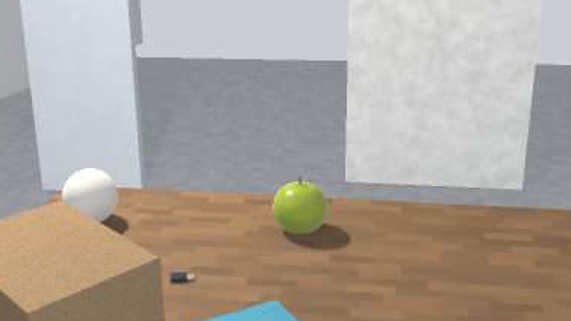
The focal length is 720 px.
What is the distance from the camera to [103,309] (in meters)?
0.579

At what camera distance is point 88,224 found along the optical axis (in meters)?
0.665

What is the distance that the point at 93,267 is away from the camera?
59.2 cm

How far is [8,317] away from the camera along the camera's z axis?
56.1 centimetres

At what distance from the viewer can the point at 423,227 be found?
86.7 cm

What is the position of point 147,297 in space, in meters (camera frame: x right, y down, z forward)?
(-0.116, 0.115, 0.609)

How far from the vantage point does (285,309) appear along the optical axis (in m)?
0.702

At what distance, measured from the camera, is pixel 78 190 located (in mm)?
838

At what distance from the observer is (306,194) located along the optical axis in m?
0.825

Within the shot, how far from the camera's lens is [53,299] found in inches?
21.53
